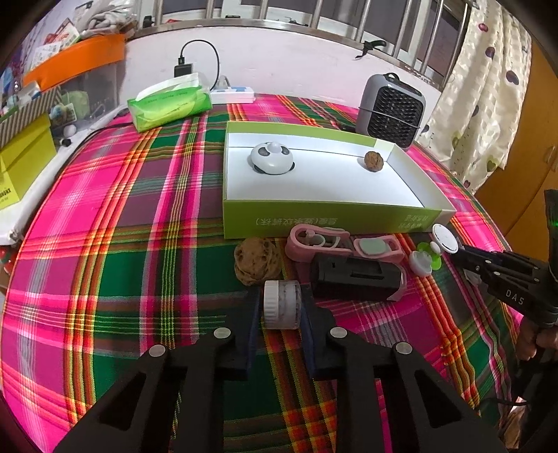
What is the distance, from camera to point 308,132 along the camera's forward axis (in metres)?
0.24

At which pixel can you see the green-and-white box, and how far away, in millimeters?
[328,218], 149 millimeters

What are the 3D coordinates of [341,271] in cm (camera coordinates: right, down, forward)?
(3.8, 2.1, 12.6)

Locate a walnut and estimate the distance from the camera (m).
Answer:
[256,260], 0.122 m

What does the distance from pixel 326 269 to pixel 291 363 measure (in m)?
0.06

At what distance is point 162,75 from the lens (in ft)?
1.27

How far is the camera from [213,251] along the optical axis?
0.14 metres

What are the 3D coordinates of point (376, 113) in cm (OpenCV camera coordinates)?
(16.0, -20.2, 28.2)

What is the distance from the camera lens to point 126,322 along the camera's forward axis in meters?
0.10

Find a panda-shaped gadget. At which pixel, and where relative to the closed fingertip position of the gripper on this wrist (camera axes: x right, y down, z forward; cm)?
[272, 159], offset (-0.6, -11.2, 7.2)

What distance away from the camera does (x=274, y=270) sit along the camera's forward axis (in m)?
0.12

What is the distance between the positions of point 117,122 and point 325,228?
0.44 metres

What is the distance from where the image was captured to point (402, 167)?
25.6 centimetres

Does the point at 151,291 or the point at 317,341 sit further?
the point at 151,291

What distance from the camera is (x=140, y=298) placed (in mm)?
113

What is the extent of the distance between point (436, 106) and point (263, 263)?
899mm

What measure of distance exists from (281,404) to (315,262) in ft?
0.29

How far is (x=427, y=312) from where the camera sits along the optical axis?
5.31 inches

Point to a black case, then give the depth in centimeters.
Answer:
(356, 277), 12.5 centimeters

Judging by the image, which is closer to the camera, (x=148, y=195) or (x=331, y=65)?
(x=148, y=195)

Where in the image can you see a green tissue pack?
(169, 103)

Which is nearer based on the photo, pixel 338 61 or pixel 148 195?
pixel 148 195

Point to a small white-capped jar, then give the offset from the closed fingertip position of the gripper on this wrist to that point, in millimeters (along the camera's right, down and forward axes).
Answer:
(281, 305), offset (2, 0, -26)
